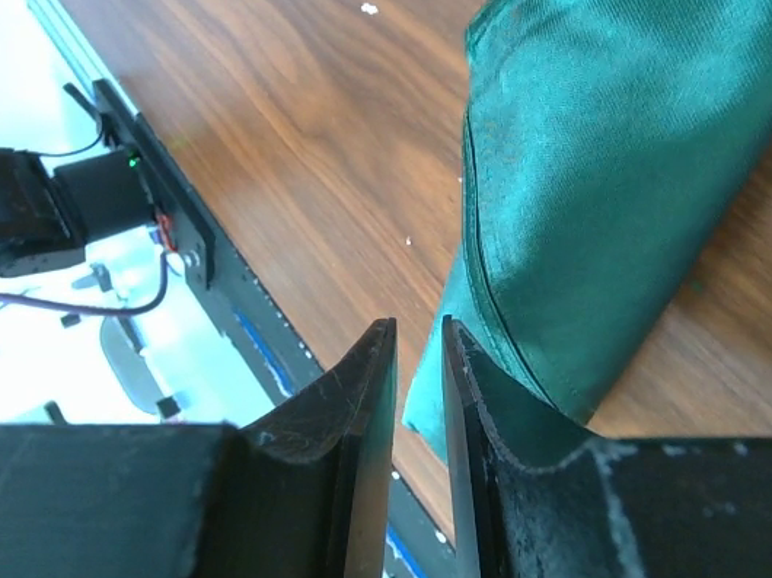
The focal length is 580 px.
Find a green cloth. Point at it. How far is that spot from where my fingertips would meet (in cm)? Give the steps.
Where the fingertips would meet: pixel (417, 328), depth ≈ 14.9 cm
Green cloth: pixel (646, 50), depth ≈ 10.3 cm
Ahead = object depth − fingertip depth = 10.3 − 14.9 = -4.6 cm
Right of the fingertips ≈ 4.2 cm
Down from the fingertips ≈ -5.6 cm
Distance = √(ahead² + right² + down²) = √((-4.6)² + 4.2² + (-5.6)²) = 8.4 cm
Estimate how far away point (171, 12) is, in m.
0.33
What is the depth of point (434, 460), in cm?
29.2
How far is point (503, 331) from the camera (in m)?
0.14
